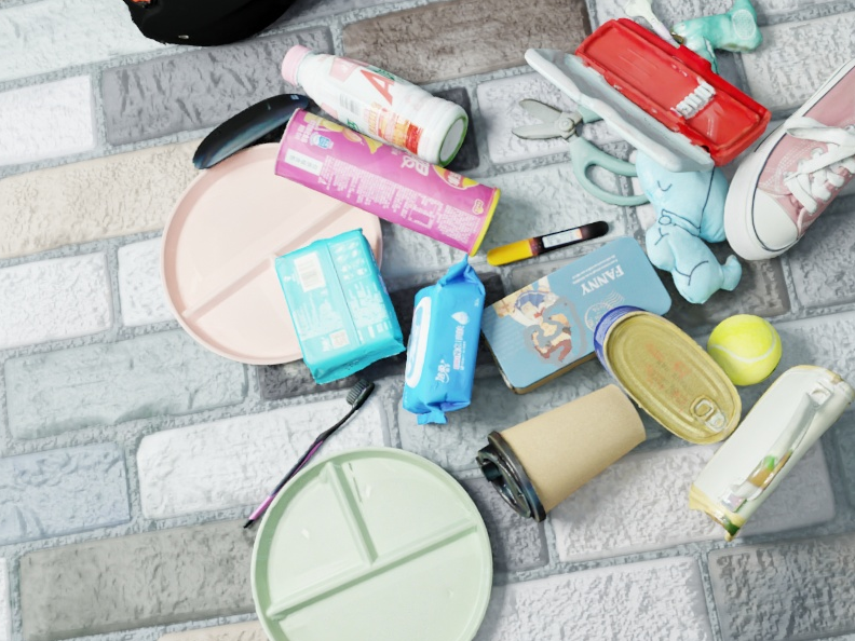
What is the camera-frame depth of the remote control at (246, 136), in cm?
101.6
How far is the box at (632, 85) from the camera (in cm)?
93.3
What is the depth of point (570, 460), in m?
0.86
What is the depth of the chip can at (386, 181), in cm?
95.5
